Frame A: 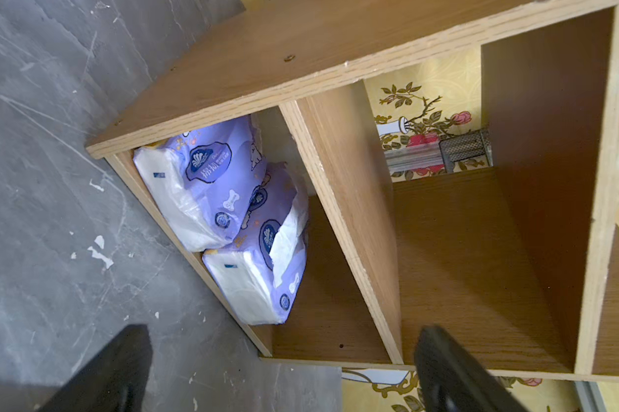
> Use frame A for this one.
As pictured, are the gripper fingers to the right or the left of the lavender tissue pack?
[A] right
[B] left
A
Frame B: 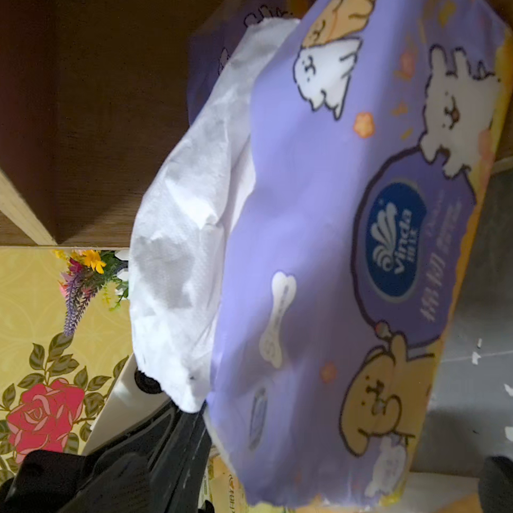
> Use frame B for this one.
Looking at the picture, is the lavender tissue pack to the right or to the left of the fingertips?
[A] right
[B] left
A
